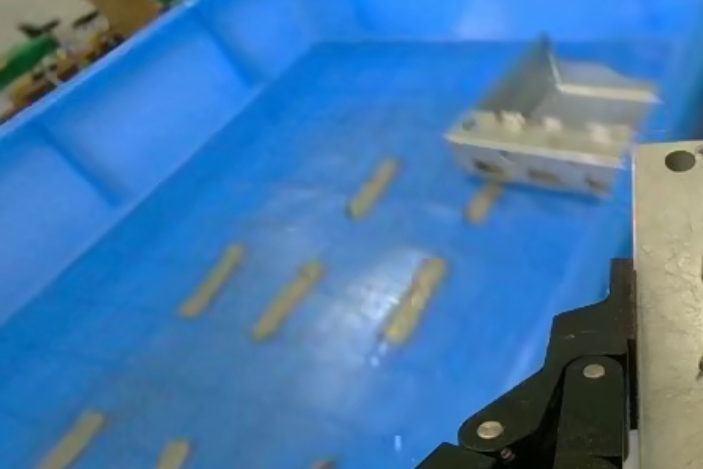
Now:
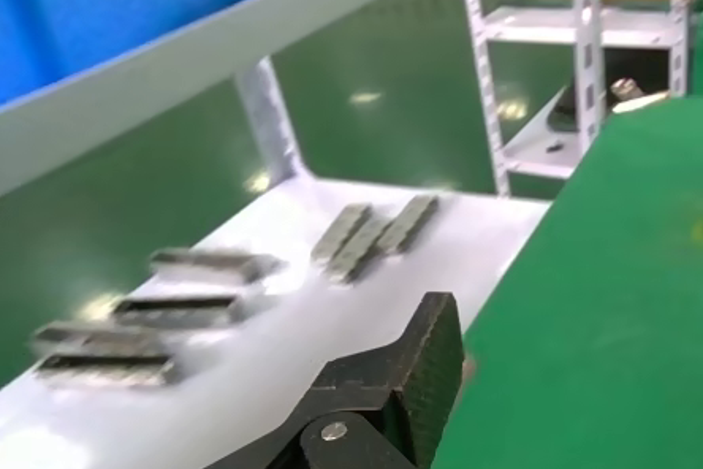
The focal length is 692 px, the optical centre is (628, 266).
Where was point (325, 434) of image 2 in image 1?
on the gripper
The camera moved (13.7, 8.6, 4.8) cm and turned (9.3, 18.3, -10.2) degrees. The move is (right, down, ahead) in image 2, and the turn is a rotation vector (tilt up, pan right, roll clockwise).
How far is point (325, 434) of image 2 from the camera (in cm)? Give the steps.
In image 1: it moves with the camera, so can't triangulate
Depth ≈ 10.6 cm
